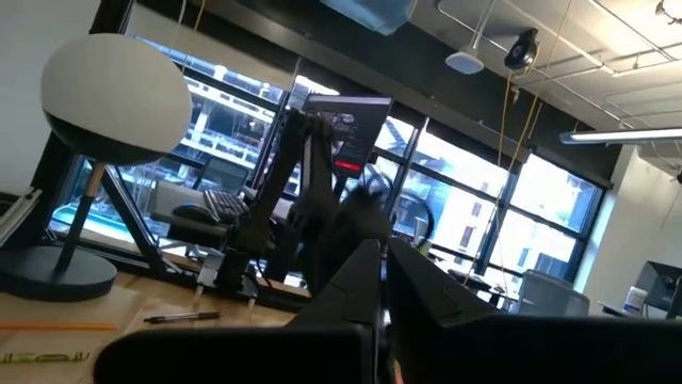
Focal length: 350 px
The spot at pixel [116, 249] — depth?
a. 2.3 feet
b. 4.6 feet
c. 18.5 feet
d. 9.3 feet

a

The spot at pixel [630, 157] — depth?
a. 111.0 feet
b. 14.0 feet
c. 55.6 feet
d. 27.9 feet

b

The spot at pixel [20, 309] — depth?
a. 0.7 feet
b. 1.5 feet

b

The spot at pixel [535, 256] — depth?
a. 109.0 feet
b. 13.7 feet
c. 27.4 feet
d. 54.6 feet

b

